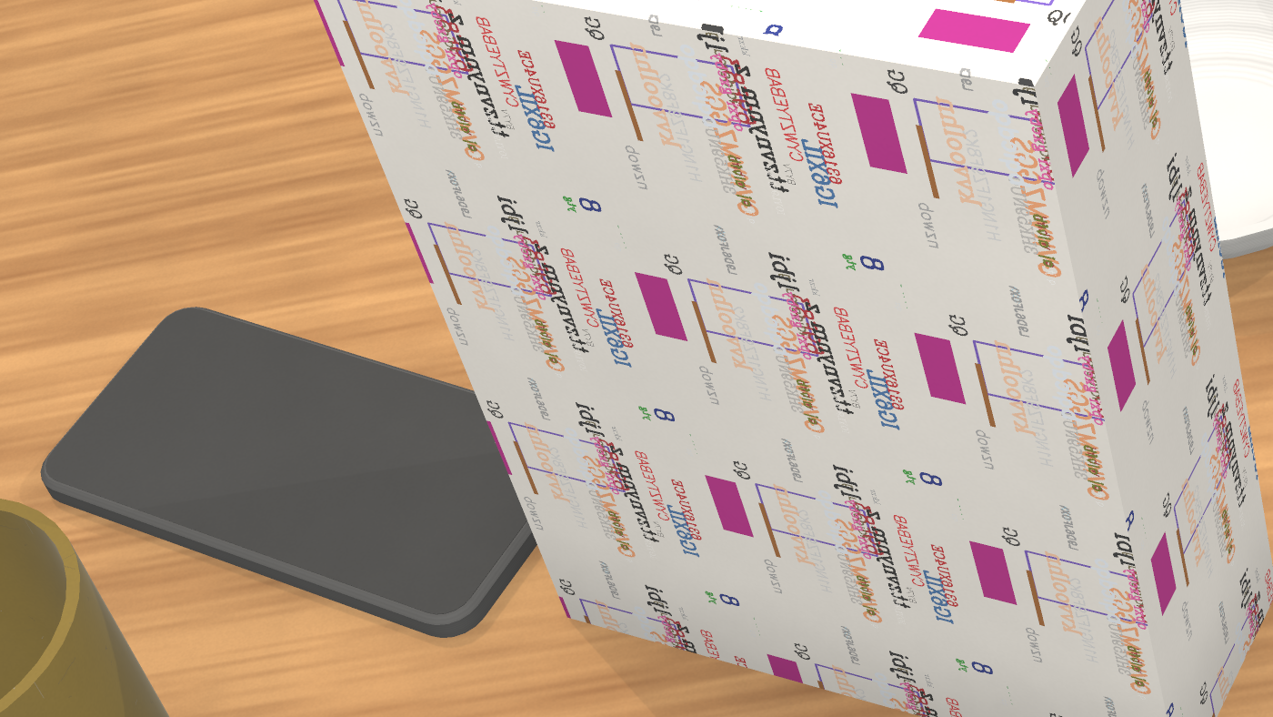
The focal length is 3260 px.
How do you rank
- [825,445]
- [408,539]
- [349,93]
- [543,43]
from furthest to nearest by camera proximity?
[349,93] > [408,539] > [825,445] > [543,43]

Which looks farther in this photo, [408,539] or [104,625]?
[408,539]

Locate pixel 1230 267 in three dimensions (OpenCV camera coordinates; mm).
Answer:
(147, -22, 806)

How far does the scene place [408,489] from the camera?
2.659 feet

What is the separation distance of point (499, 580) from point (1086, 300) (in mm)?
230

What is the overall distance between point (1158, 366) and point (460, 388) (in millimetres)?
243

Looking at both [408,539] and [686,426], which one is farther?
[408,539]

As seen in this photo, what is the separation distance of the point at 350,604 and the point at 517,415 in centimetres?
9.9

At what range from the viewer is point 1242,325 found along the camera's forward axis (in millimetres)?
792

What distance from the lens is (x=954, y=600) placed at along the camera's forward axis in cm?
69.1

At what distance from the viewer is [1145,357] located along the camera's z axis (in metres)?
0.631

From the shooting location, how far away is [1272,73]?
2.760 ft

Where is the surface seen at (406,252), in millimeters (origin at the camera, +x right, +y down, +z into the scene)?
(-62, -29, 883)

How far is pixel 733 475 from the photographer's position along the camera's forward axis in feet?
2.286

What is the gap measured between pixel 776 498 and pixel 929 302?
0.297ft

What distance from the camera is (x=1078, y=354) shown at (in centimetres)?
60.8

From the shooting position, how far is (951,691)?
0.719 metres

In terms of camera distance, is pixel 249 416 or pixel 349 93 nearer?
pixel 249 416

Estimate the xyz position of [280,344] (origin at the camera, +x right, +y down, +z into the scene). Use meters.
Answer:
(-0.094, -0.004, 0.858)

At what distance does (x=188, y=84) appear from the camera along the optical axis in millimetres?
957

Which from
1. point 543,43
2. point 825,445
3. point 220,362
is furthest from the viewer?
point 220,362

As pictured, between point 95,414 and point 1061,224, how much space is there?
1.159ft

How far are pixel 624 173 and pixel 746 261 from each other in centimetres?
2.9
